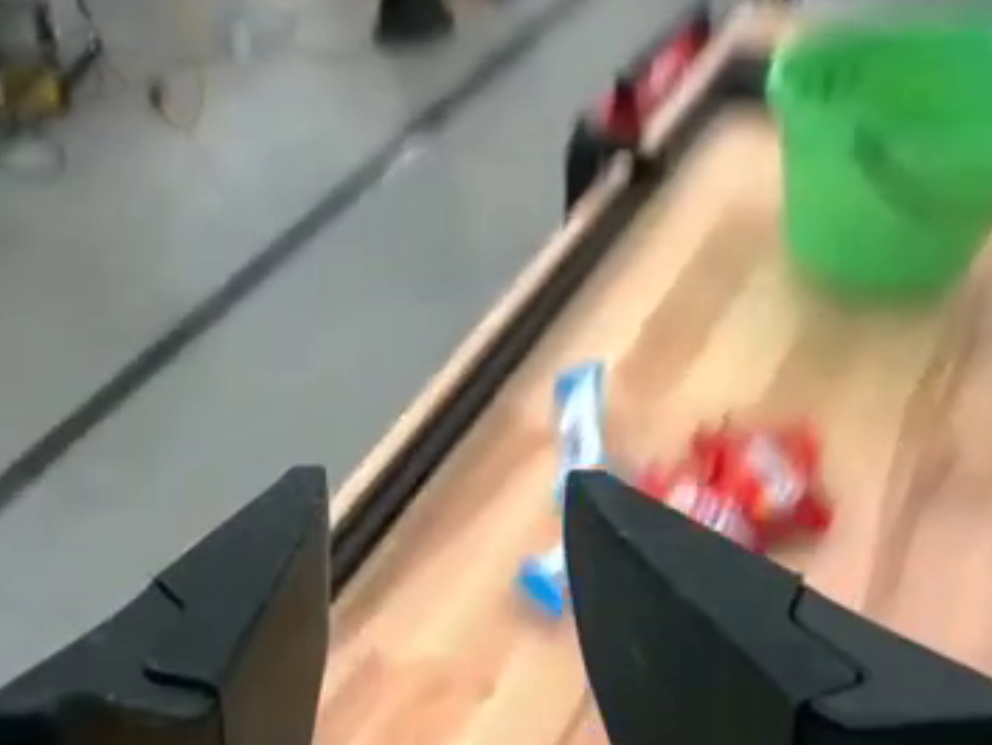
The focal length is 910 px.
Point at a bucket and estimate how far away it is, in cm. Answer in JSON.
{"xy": [931, 105], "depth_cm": 59.9}
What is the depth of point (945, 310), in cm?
57.3
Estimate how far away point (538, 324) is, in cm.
60.7
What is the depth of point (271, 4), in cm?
321.0
